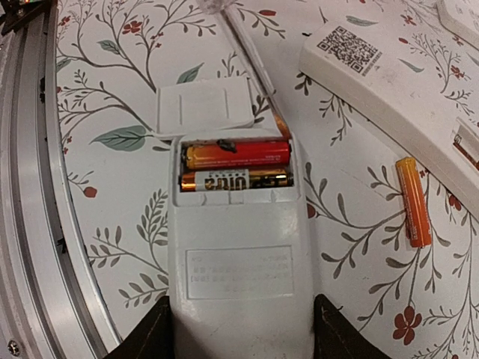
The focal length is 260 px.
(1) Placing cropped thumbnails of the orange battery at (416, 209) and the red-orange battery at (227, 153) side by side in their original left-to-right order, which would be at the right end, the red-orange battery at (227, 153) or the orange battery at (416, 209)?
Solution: The orange battery.
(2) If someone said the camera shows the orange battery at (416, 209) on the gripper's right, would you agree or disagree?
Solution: Agree.
